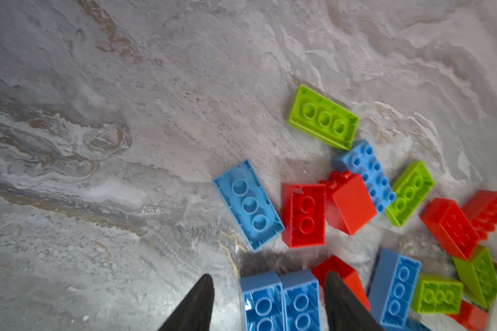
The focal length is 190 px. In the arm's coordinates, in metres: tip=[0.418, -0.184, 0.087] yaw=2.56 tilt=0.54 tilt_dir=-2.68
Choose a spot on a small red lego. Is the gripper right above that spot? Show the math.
Small red lego: pixel (351, 209)
Spot straight below the gripper: (240, 237)
Gap right in the picture ~ 0.086 m
Gap up in the picture ~ 0.023 m
Picture right, in the arm's axes = (cos(yaw), sin(yaw)) = (cos(2.56), sin(2.56)) = (-0.836, 0.549)
Picture up, in the arm's axes = (-sin(yaw), cos(yaw)) = (-0.549, -0.836)
Move = gap right * picture right + gap up * picture up = 0.086 * (-0.836, 0.549) + 0.023 * (-0.549, -0.836) = (-0.085, 0.028) m
New position = tip + move = (0.418, -0.184) + (-0.085, 0.028) = (0.333, -0.156) m
Length of the move = sqrt((-0.085)**2 + 0.028**2) = 0.089 m
Lined up (within 0.02 m)? 0.089 >= 0.02, so no
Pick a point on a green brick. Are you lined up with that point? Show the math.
Green brick: pixel (318, 117)
Spot straight below the gripper: (240, 237)
Gap right in the picture ~ 0.066 m
Gap up in the picture ~ 0.097 m
Picture right, in the arm's axes = (cos(yaw), sin(yaw)) = (cos(2.56), sin(2.56)) = (-0.836, 0.549)
Picture up, in the arm's axes = (-sin(yaw), cos(yaw)) = (-0.549, -0.836)
Move = gap right * picture right + gap up * picture up = 0.066 * (-0.836, 0.549) + 0.097 * (-0.549, -0.836) = (-0.108, -0.045) m
New position = tip + move = (0.418, -0.184) + (-0.108, -0.045) = (0.310, -0.229) m
Length of the move = sqrt((-0.108)**2 + (-0.045)**2) = 0.117 m
Lined up (within 0.02 m)? 0.117 >= 0.02, so no
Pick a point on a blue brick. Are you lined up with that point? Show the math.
Blue brick: pixel (238, 185)
Spot straight below the gripper: (240, 237)
Gap right in the picture ~ -0.004 m
Gap up in the picture ~ 0.043 m
Picture right, in the arm's axes = (cos(yaw), sin(yaw)) = (cos(2.56), sin(2.56)) = (-0.836, 0.549)
Picture up, in the arm's axes = (-sin(yaw), cos(yaw)) = (-0.549, -0.836)
Move = gap right * picture right + gap up * picture up = -0.004 * (-0.836, 0.549) + 0.043 * (-0.549, -0.836) = (-0.020, -0.038) m
New position = tip + move = (0.418, -0.184) + (-0.020, -0.038) = (0.398, -0.222) m
Length of the move = sqrt((-0.020)**2 + (-0.038)**2) = 0.043 m
Lined up (within 0.02 m)? 0.043 >= 0.02, so no
